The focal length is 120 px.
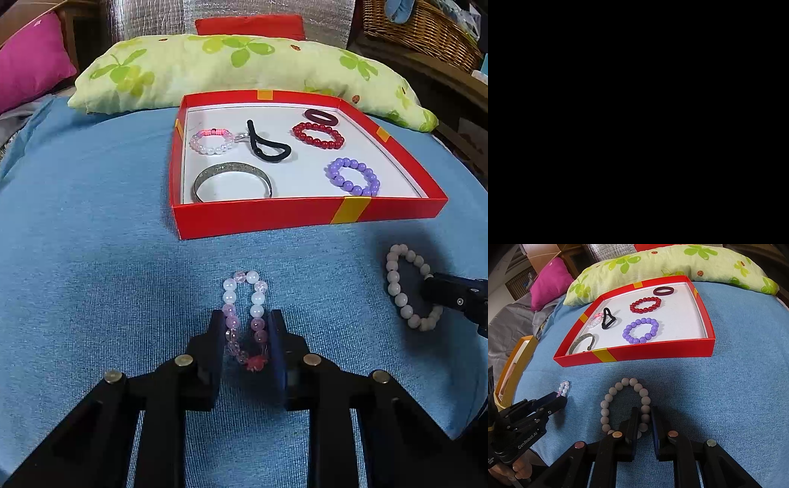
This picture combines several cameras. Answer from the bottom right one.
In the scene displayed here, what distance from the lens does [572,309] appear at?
0.489m

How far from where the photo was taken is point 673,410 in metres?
0.111

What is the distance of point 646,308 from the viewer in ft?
0.704

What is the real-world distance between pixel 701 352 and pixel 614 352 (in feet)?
0.345

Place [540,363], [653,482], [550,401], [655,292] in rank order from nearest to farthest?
[653,482]
[550,401]
[655,292]
[540,363]

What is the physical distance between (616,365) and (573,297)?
420 mm

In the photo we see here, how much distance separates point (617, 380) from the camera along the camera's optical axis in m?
0.154

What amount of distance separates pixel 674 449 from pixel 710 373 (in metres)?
0.093

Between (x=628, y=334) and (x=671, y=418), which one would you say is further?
(x=628, y=334)

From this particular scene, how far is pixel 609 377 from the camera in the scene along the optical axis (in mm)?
161

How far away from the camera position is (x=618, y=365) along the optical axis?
168mm

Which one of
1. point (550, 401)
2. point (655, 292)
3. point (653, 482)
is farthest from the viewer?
point (655, 292)

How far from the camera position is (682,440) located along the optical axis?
0.064m

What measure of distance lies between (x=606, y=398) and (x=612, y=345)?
8.9cm

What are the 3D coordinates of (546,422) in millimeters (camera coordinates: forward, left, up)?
(116, 123, -70)

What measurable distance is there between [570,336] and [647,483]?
294 millimetres

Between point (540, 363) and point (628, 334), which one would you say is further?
point (540, 363)

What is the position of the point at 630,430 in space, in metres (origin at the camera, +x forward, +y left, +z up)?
(0.081, 0.006, -0.046)

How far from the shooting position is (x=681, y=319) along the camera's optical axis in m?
0.179

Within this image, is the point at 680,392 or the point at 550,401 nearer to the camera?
the point at 680,392

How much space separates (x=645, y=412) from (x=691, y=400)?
47 mm

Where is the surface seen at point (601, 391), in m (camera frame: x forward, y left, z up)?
(0.153, 0.048, -0.032)

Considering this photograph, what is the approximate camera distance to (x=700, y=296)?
21.9cm
